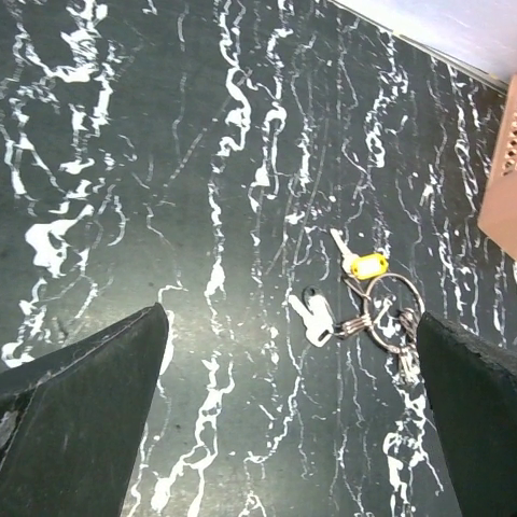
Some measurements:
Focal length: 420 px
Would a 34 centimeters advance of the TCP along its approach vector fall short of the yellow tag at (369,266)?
nope
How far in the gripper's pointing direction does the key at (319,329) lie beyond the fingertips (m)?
0.122 meters
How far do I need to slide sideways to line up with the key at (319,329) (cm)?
2.4 centimeters to the right
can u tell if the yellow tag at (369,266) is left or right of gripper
right
